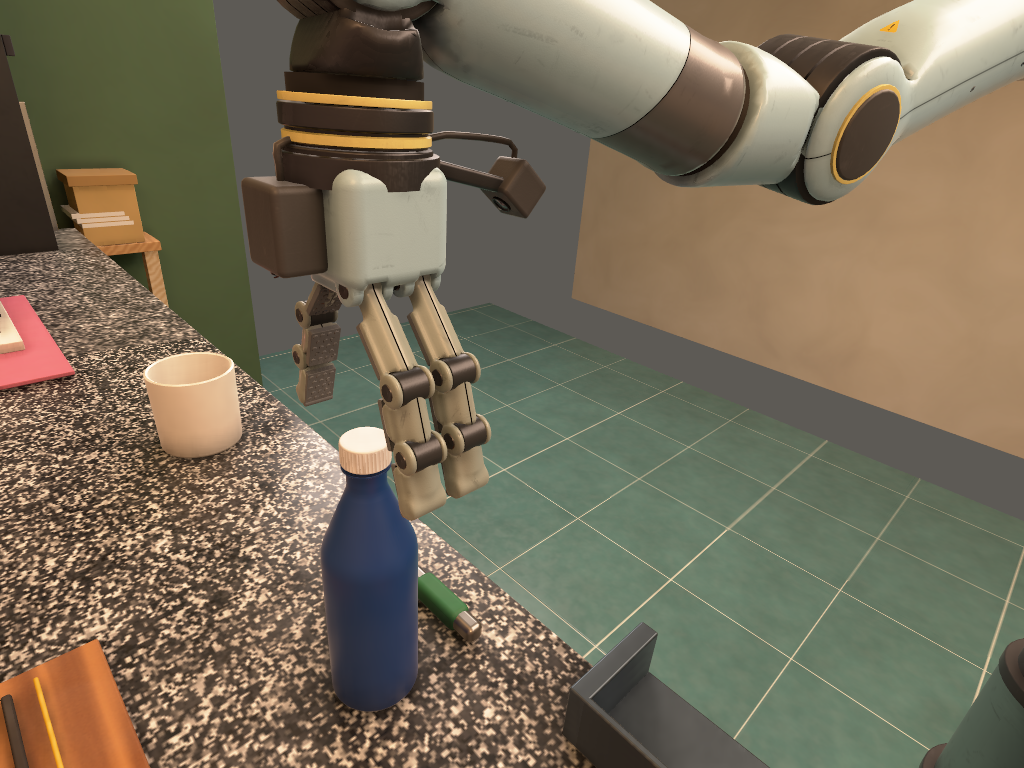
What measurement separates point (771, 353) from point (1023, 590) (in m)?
1.72

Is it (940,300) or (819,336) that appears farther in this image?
(819,336)

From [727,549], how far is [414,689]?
1.75 meters

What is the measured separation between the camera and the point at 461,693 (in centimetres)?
45.5

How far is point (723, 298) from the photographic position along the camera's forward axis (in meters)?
3.52

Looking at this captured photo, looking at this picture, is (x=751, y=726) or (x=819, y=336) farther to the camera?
(x=819, y=336)

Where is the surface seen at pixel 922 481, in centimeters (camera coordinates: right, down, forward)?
(171.7, 40.8, 244.5)

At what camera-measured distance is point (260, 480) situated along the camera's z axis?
67.7 centimetres

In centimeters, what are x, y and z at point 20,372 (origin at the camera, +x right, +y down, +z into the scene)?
(-70.9, -1.7, 84.3)

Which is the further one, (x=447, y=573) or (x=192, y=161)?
(x=192, y=161)

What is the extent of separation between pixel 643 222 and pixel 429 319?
12.319 ft

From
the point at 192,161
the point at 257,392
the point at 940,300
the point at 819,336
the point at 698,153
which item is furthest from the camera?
the point at 819,336

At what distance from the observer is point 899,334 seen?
2904 millimetres

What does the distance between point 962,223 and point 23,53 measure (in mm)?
3538

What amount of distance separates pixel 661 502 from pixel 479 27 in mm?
2118

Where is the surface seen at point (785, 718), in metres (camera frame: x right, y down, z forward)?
(0.672, 0.821, 1.435)

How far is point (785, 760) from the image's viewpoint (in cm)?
134.1

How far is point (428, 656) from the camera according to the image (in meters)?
0.48

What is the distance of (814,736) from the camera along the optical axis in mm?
1399

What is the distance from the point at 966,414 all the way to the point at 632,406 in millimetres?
1581

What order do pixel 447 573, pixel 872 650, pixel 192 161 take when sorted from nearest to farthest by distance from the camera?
pixel 447 573
pixel 872 650
pixel 192 161

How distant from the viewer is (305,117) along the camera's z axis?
222mm

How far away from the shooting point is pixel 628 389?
9.961ft
